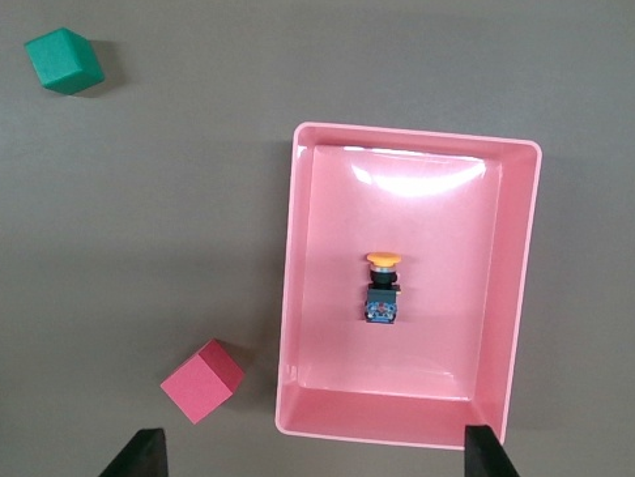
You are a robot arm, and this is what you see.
1. The green cube at pixel <63, 56> is how far from the camera?
53 centimetres
2. Width across the green cube at pixel <63, 56>, please.
6 centimetres
3. Distance from the pink rectangular plastic bin at pixel <443, 200> to the green cube at pixel <63, 56>?
44 centimetres
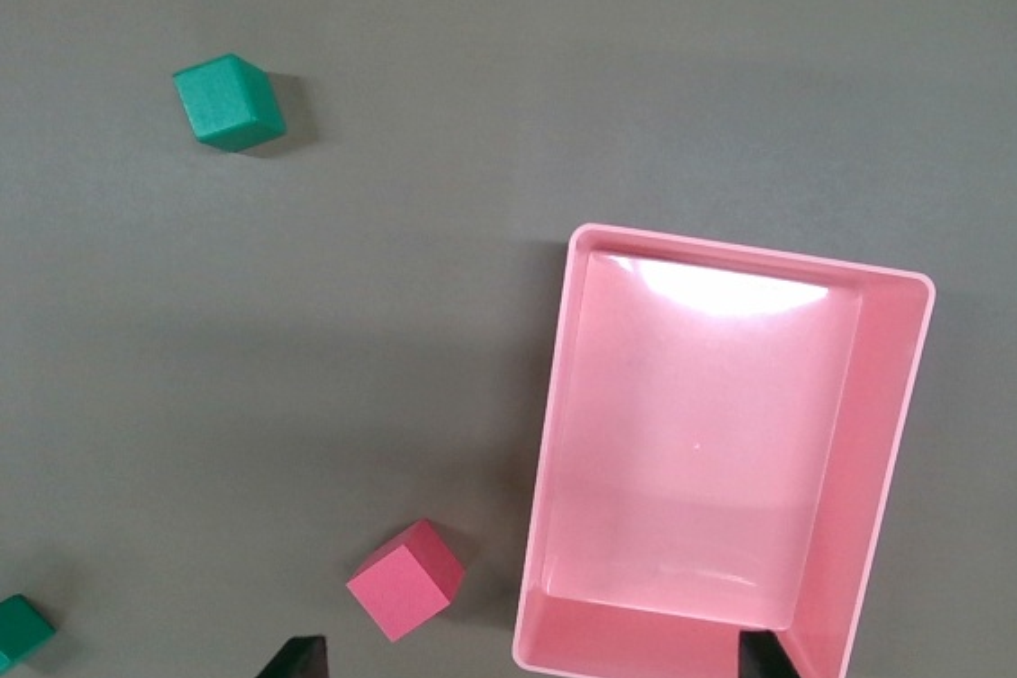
4. The pink rectangular plastic bin at pixel <729, 392> is how far from the camera?
56 centimetres
5. Distance from the pink rectangular plastic bin at pixel <729, 392> to the green cube at pixel <225, 92>?
44 centimetres
